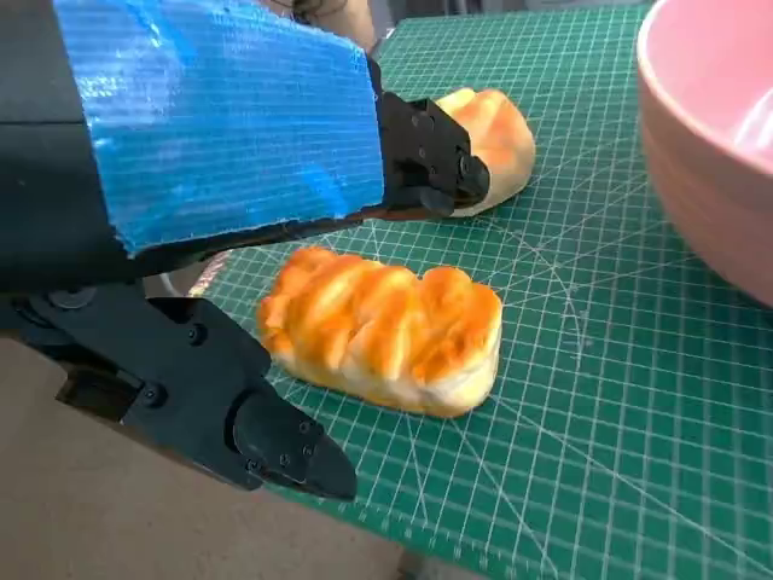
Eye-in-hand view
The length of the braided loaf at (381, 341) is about 10.9 centimeters.
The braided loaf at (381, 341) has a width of 5.9 centimeters.
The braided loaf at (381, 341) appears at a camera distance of 18.8 centimeters.
